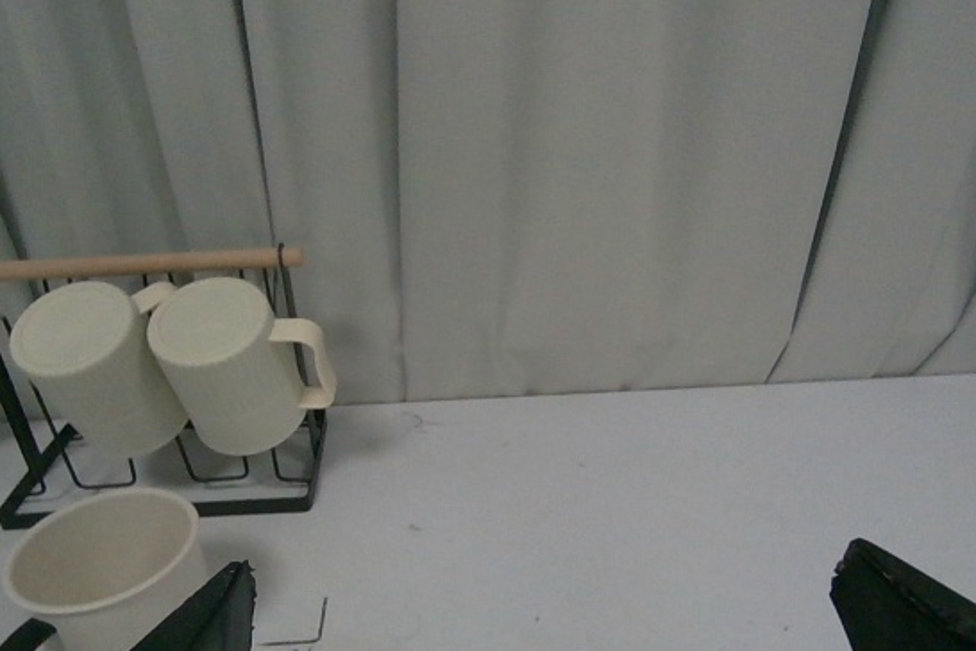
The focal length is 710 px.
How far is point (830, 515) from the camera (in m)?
0.501
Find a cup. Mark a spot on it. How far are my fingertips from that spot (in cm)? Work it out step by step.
Where the fingertips would meet: pixel (514, 565), depth ~ 10.0 cm
Cup: pixel (217, 338), depth ~ 42.2 cm
Ahead = object depth - fingertip depth = 42.2 - 10.0 = 32.2 cm
Right of the fingertips ~ -15.1 cm
Down from the fingertips ~ -6.2 cm
Straight-line distance = sqrt(ahead**2 + right**2 + down**2) = sqrt(32.2**2 + (-15.1)**2 + (-6.2)**2) = 36.1 cm
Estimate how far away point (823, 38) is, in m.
0.471
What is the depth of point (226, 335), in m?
0.423
